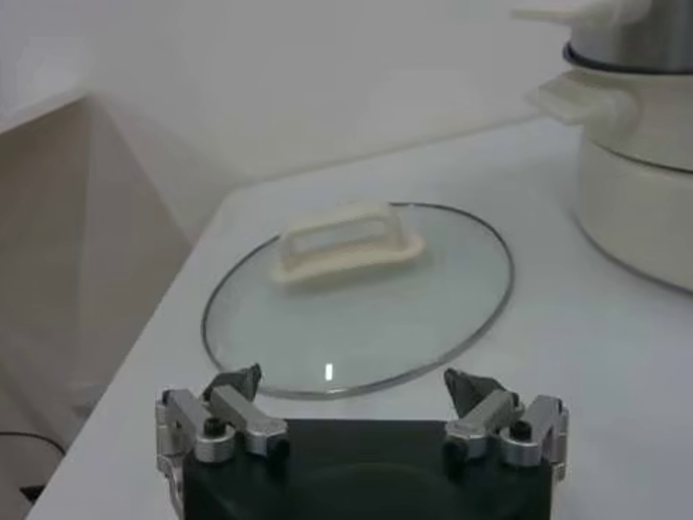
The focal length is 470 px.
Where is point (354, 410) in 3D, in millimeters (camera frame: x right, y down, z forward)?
(5, 100, 310)

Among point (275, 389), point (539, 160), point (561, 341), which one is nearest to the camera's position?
point (561, 341)

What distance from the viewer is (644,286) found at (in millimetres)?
334

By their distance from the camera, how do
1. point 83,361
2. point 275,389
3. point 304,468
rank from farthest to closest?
point 83,361 > point 275,389 > point 304,468

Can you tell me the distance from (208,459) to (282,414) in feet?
0.61

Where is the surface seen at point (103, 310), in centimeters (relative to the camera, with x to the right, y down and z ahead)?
(-47.9, 9.9, 90.1)

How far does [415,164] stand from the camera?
0.63 m

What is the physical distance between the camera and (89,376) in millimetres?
998

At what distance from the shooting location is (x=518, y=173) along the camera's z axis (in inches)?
20.94

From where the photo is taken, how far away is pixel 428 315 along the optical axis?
0.37m

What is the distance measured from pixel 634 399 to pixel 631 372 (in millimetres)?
19

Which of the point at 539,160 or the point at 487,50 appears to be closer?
the point at 539,160

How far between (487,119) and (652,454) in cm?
53.1

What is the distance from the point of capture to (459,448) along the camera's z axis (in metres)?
0.15

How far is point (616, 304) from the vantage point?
32.6 centimetres

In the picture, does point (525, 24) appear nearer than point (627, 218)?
No

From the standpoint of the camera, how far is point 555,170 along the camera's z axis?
515 millimetres

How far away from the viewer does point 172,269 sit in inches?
33.12

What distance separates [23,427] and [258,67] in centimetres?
104.8

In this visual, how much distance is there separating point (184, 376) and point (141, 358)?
64 mm

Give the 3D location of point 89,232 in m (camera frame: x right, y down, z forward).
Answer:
(-0.457, -0.049, 0.812)

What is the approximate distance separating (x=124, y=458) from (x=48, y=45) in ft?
2.05

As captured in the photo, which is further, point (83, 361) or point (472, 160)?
point (83, 361)
